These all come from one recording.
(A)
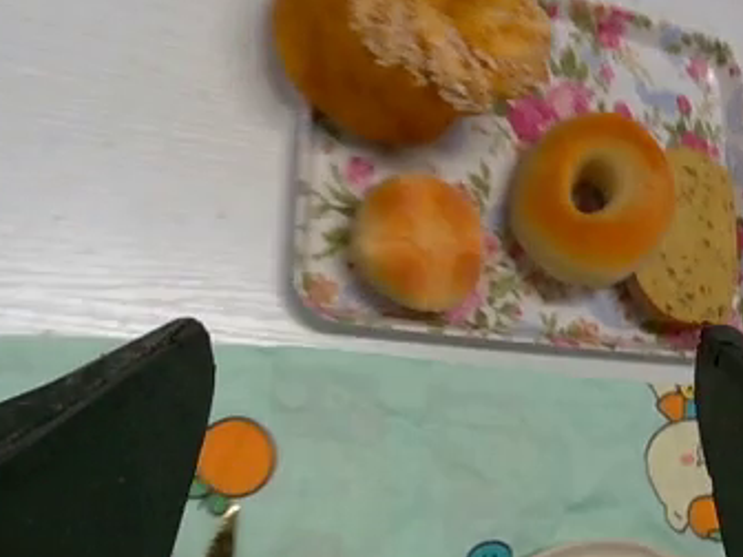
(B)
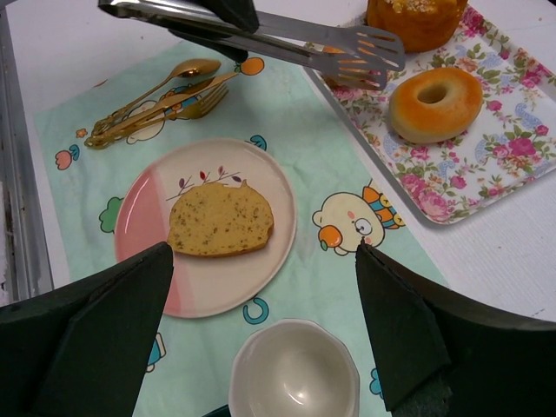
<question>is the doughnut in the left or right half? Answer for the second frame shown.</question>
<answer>right</answer>
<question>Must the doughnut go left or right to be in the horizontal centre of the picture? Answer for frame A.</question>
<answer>left</answer>
